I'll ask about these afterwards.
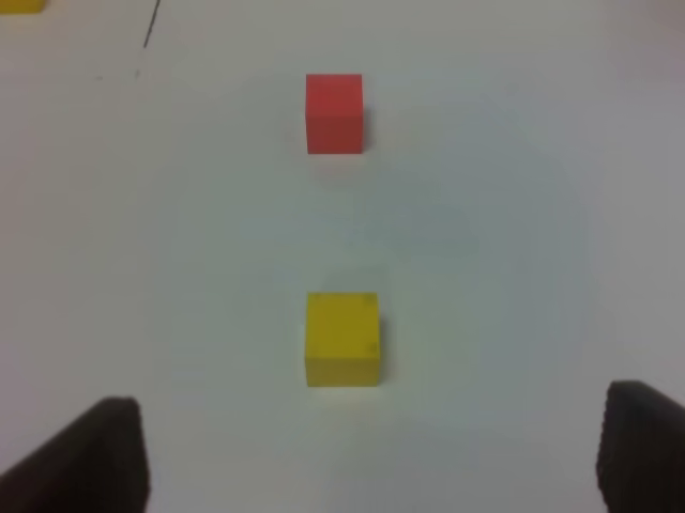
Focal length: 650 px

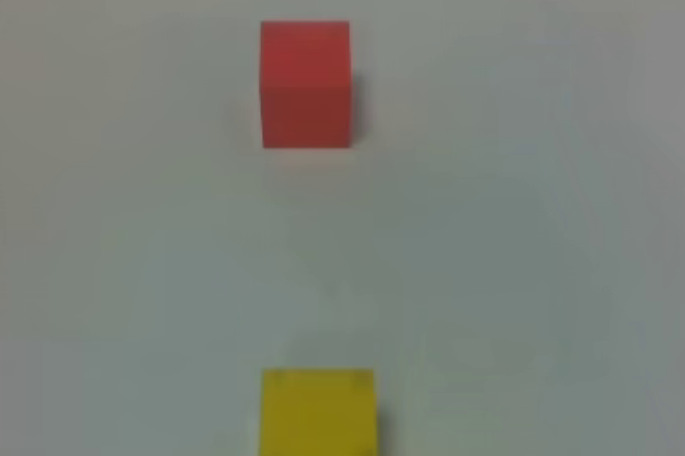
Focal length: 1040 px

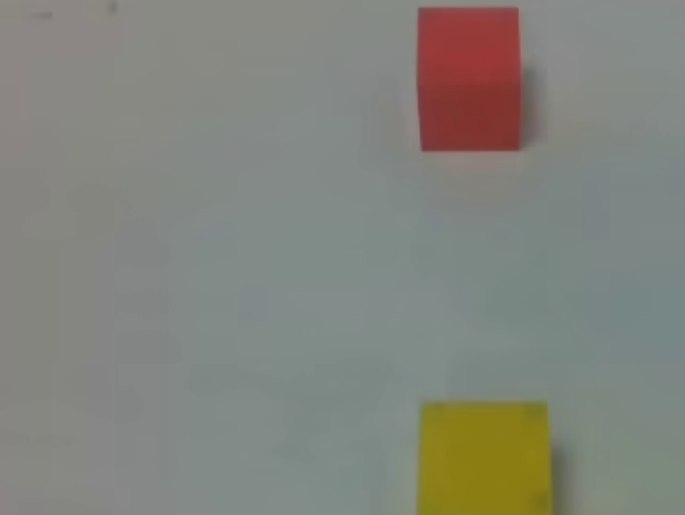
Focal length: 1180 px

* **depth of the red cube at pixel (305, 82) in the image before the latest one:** 44 centimetres
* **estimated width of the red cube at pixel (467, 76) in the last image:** 4 centimetres
